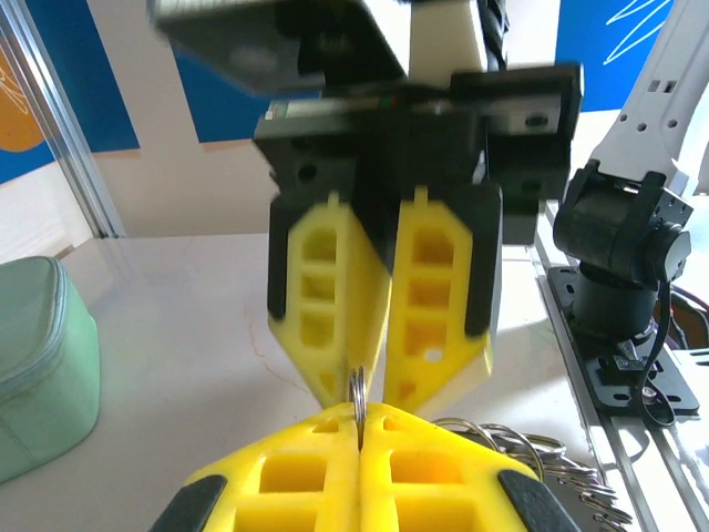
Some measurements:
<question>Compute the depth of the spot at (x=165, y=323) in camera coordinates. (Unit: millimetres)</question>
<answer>501 millimetres.</answer>
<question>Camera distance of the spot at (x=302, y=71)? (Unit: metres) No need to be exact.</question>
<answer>0.10 metres.</answer>
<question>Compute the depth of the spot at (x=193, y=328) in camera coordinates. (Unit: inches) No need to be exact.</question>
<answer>19 inches.</answer>
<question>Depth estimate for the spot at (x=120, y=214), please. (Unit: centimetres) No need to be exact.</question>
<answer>81 centimetres.</answer>
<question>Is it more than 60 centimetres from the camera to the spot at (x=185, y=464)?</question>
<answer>No.</answer>
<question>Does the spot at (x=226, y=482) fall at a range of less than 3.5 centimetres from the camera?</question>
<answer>No.</answer>
